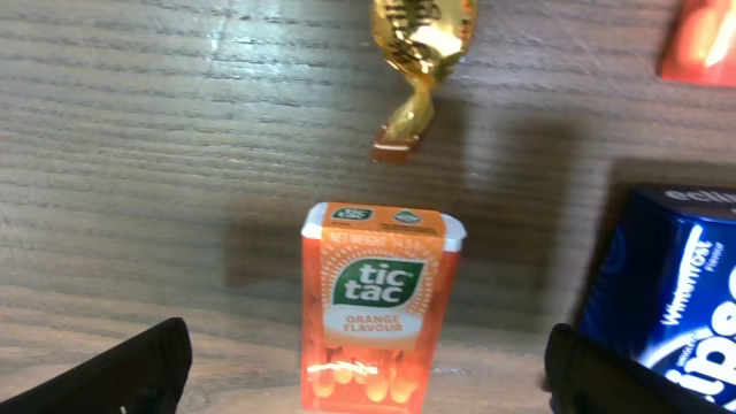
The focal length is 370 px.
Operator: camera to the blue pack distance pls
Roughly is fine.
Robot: About 3 inches from the camera.
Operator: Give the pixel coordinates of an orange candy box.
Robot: [381, 306]
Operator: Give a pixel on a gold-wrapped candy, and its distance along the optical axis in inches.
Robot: [420, 35], 3 inches
